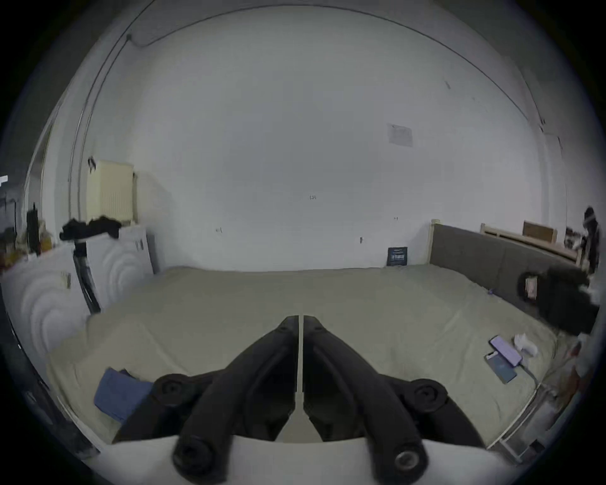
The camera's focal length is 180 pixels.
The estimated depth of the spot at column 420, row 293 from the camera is 73.7cm.
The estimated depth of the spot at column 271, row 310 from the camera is 68.4cm.
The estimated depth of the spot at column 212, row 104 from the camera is 94.4cm.
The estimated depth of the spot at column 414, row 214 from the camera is 117.1cm.
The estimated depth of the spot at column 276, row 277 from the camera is 102.4cm.
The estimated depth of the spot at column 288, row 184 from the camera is 110.2cm.
